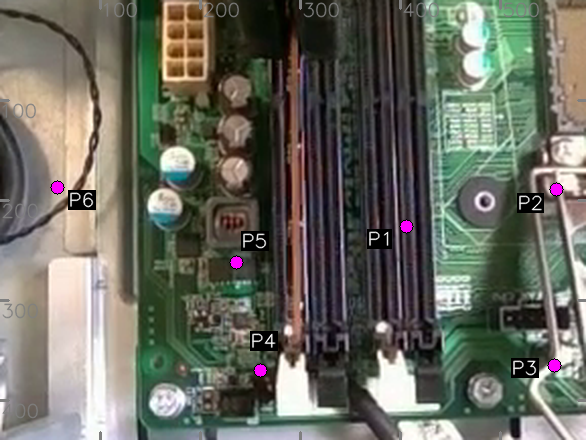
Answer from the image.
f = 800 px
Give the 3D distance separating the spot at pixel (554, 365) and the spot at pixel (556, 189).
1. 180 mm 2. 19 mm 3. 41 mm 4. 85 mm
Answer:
3
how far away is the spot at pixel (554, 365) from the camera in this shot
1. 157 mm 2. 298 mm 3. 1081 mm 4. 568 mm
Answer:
1
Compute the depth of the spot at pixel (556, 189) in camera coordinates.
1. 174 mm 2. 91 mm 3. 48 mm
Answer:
1
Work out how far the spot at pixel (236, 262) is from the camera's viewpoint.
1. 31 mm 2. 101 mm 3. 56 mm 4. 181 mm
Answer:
4
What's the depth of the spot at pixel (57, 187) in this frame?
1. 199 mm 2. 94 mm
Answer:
1
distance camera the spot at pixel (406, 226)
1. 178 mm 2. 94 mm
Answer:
1
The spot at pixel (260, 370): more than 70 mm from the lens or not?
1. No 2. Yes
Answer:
2
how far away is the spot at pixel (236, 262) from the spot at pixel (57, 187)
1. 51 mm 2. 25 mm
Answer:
1
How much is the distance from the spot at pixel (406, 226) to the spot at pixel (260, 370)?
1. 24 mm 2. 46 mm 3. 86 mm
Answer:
2
